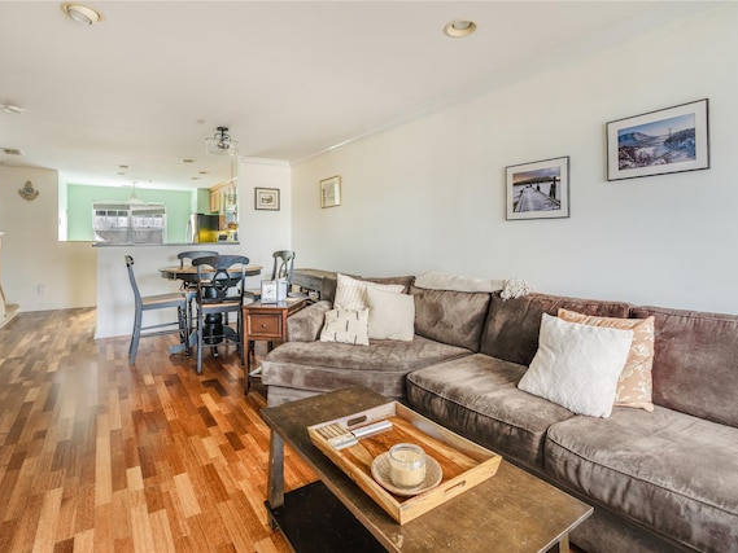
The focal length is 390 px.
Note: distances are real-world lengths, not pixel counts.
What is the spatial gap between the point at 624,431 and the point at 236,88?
3151mm

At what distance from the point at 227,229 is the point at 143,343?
7.89 feet

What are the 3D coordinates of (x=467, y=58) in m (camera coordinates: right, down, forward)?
(0.62, -1.36, 2.47)

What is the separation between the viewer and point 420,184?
11.4 feet

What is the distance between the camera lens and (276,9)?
1.94 m

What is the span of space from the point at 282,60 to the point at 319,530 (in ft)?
8.38

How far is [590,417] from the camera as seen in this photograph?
1.58 metres

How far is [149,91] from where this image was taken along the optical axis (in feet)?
9.69

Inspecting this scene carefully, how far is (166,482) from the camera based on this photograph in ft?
6.12

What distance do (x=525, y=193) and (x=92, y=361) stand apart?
4.07m

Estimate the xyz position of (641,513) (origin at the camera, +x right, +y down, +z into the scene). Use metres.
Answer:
(0.83, 0.72, 1.21)

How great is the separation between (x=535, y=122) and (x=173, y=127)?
11.0 feet

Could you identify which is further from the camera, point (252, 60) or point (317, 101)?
point (317, 101)

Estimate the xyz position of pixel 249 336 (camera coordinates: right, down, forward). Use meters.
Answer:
(-0.87, 0.44, 2.86)

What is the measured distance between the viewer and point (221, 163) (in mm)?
5892

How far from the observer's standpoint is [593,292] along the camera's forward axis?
234 cm

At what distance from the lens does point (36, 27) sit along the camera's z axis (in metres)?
2.08

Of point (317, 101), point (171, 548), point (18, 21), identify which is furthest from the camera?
point (317, 101)

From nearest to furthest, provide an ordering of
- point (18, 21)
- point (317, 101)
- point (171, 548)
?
point (171, 548) < point (18, 21) < point (317, 101)

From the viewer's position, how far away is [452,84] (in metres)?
2.86

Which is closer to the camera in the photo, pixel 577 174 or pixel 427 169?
pixel 577 174

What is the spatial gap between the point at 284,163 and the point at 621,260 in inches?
179
